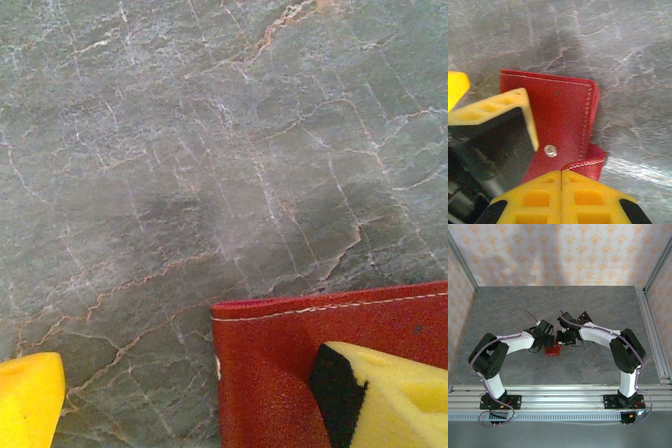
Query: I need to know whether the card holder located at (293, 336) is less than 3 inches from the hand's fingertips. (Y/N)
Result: Y
